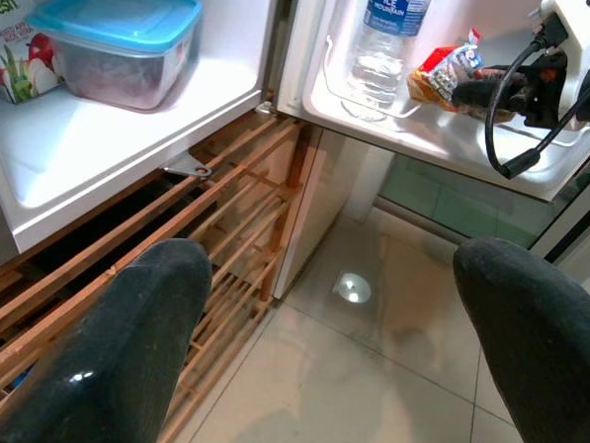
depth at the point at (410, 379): 39.9 in.
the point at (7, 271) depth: 12.2 in.
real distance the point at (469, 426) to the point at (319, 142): 31.0 in.
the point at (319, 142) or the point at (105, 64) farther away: The point at (319, 142).
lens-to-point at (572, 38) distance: 11.8 in.
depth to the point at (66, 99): 16.6 in.
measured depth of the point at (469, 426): 38.2 in.
